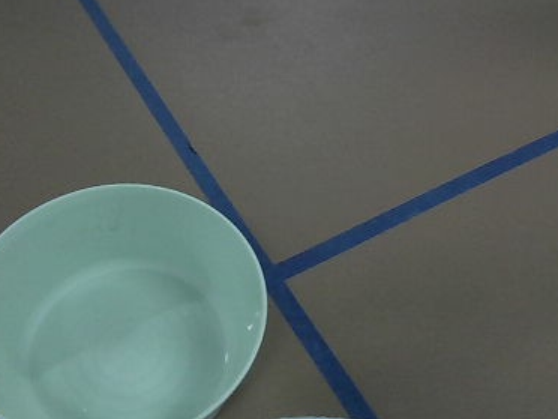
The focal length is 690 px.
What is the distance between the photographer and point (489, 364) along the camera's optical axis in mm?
312

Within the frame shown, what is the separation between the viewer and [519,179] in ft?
1.253

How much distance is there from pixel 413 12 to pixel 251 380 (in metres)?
0.286

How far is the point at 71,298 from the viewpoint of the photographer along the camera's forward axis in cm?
31.3

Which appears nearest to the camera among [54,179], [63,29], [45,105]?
[54,179]

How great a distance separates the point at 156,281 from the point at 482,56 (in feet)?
0.853

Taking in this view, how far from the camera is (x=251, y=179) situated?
0.372 meters

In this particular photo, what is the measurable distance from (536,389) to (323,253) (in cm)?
11.5

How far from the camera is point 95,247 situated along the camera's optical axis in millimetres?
316

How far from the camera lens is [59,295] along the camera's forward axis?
12.29 inches

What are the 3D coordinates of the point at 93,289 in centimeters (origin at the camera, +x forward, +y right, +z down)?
(31.7, -8.5, 3.7)

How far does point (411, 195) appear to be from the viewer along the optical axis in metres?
0.371

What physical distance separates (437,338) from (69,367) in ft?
0.540

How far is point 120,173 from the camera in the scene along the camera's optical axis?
371mm

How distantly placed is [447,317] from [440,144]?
0.368ft

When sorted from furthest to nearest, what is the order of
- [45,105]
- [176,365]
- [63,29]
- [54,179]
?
[63,29]
[45,105]
[54,179]
[176,365]

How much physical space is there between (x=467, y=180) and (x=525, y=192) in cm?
3.2

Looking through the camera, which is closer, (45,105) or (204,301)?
(204,301)

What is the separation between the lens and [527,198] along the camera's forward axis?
37.4 centimetres

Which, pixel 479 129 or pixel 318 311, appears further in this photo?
pixel 479 129

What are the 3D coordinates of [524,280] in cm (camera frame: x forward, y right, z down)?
(34.2, 12.1, 3.5)

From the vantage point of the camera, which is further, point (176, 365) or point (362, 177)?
point (362, 177)

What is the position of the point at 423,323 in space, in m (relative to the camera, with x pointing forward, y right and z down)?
(0.324, 0.068, 0.053)
